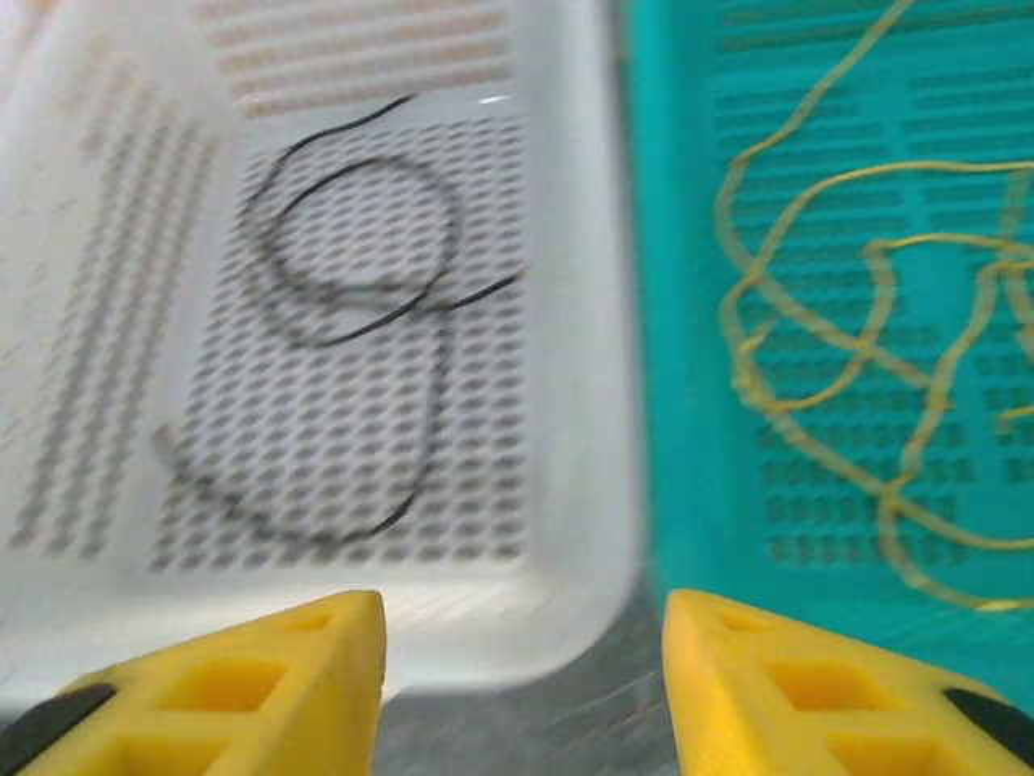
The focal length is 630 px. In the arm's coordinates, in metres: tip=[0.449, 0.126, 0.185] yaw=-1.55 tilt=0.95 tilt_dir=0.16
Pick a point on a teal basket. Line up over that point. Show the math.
Teal basket: at (755, 526)
Going straight down, the gripper lands at: (575, 652)
Gap right in the image ≈ 0.061 m
Gap up in the image ≈ 0.052 m
Image right, in the arm's axes = (cos(yaw), sin(yaw)) = (cos(-1.55), sin(-1.55)) = (0.021, -1.000)
Image up, in the arm's axes = (-sin(yaw), cos(yaw)) = (1.000, 0.021)
Move = gap right × image right + gap up × image up = 0.061 × (0.021, -1.000) + 0.052 × (1.000, 0.021) = (0.053, -0.060) m
Goal = tip + move = (0.449, 0.126) + (0.053, -0.060) = (0.502, 0.066) m
Distance to move = √(0.053² + (-0.060)²) = 0.080 m
Already lined up (within 0.02 m)? 0.080 ≥ 0.02, so no
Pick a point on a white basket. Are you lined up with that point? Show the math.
White basket: at (149, 112)
Going straight down, the gripper lands at: (575, 652)
Gap right in the image ≈ -0.217 m
Gap up in the image ≈ 0.268 m
Image right, in the arm's axes = (cos(yaw), sin(yaw)) = (cos(-1.55), sin(-1.55)) = (0.021, -1.000)
Image up, in the arm's axes = (-sin(yaw), cos(yaw)) = (1.000, 0.021)
Move = gap right × image right + gap up × image up = -0.217 × (0.021, -1.000) + 0.268 × (1.000, 0.021) = (0.263, 0.223) m
Goal = tip + move = (0.449, 0.126) + (0.263, 0.223) = (0.712, 0.349) m
Distance to move = √(0.263² + 0.223²) = 0.345 m
Lined up (within 0.02 m)? 0.345 ≥ 0.02, so no
